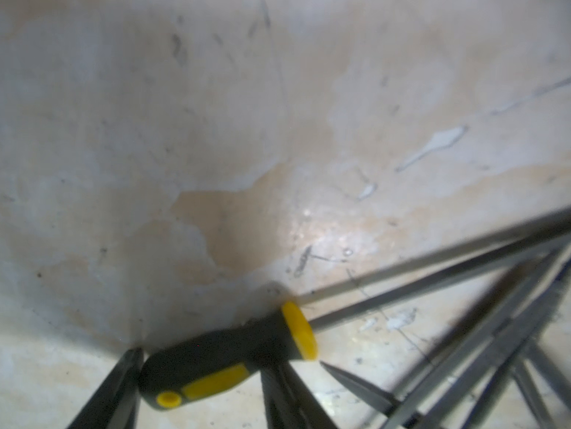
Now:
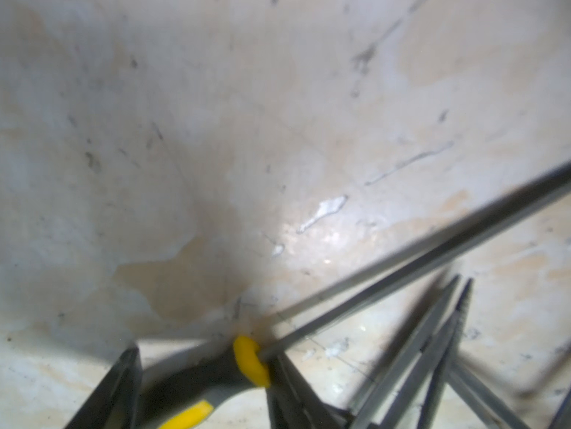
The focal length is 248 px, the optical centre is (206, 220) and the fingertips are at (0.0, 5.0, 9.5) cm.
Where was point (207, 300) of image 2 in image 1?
[272, 246]
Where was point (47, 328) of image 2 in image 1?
[85, 264]
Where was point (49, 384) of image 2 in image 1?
[74, 334]
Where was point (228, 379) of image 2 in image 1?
[272, 344]
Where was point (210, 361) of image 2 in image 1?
[257, 322]
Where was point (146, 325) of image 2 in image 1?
[196, 272]
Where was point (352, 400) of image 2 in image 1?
[401, 383]
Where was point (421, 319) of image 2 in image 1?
[508, 293]
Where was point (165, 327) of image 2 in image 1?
[217, 275]
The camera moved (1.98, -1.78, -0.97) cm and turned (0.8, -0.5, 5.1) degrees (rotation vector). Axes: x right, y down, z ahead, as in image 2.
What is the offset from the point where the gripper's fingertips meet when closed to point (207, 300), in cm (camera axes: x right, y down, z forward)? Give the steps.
Same point in image 1: (272, 246)
Lens distortion: small
With the camera's turn undone = (272, 246) rotated by (-0.8, 0.5, -5.1) degrees = (277, 243)
Disparity in x = 277 - 207 = 70 px
Pixels from centre = 277 - 206 = 71 px
Depth = (focal length · move right - pixels from centre · move ahead) / disparity = (248 · 1.98 - 71 · (-0.97)) / 70 = (491.04 - (-68.87)) / 70 = 559.91 / 70 = 8.0 cm
Right of the camera ≈ 0.0 cm
Down from the camera ≈ 2.4 cm
Offset = (right, down, depth) - fingertips = (0.0, 2.4, 8.0) - (0.0, 5.0, 9.5) = (0.0, -2.6, -1.5) cm
Between the fingers? no
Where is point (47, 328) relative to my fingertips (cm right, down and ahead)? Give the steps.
Same point in image 1: (85, 264)
Lens distortion: small, but non-square pixels can throw off triangulation
Estimated depth ≈ 8.6 cm
Right of the camera ≈ -5.5 cm
Down from the camera ≈ 3.5 cm
Offset = (right, down, depth) - fingertips = (-5.5, 3.5, 8.6) - (0.0, 5.0, 9.5) = (-5.5, -1.5, -0.9) cm
Between the fingers? no
